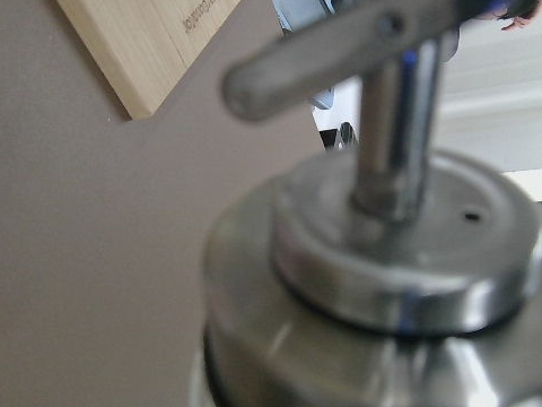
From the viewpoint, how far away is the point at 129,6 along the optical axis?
13.93 inches

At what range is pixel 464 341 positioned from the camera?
0.101 m

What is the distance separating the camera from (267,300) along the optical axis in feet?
0.369

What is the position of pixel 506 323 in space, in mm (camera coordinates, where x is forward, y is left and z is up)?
(104, -48, -25)

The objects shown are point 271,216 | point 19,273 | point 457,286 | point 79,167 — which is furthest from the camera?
point 79,167

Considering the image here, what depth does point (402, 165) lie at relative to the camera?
0.109 m

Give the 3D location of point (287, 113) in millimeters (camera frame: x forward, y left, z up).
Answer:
(607, -19, 104)

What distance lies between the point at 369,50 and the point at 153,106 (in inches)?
11.43

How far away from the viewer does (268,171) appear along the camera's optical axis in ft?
1.808

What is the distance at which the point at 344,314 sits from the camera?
0.105 metres

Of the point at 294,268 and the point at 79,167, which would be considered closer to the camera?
the point at 294,268

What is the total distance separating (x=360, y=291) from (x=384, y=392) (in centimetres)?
1.9

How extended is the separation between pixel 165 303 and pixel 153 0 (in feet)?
0.708

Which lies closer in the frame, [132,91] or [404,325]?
[404,325]

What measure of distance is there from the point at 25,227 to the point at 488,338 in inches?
10.04

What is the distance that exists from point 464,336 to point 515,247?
0.87 inches

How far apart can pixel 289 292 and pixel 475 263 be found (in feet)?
0.129

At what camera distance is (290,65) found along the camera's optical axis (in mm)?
101

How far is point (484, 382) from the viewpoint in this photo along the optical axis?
0.095 m

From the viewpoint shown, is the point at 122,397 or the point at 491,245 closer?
the point at 491,245

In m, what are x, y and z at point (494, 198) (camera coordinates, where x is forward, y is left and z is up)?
(0.122, -0.053, 0.001)

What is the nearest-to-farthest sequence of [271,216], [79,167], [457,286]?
1. [457,286]
2. [271,216]
3. [79,167]

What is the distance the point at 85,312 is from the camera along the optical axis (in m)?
0.318
